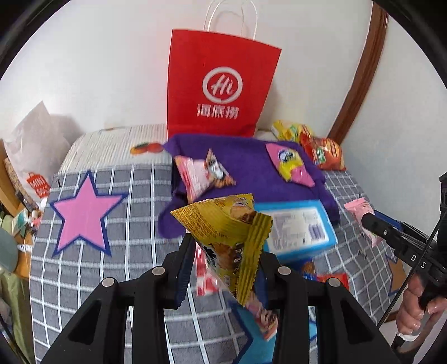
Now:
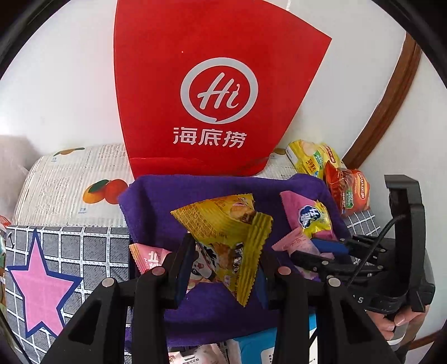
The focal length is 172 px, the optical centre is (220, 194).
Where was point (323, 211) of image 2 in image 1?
[295, 153]
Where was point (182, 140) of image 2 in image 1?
[202, 112]
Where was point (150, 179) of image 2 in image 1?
[182, 136]
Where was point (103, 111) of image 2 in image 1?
[143, 100]
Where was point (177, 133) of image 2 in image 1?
[199, 107]
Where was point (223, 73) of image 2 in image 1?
[223, 75]
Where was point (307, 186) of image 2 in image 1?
[285, 145]
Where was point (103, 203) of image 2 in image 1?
[147, 153]
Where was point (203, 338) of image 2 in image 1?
hidden
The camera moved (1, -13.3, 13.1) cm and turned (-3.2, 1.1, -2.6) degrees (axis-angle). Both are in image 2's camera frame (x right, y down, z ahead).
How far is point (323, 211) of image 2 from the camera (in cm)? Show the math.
In image 1: (295, 153)
Lens distortion: too large to triangulate
Depth by eye ≈ 22.8 cm
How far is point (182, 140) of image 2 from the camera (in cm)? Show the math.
In image 1: (202, 112)
Lens distortion: too large to triangulate
Depth by eye ≈ 21.0 cm
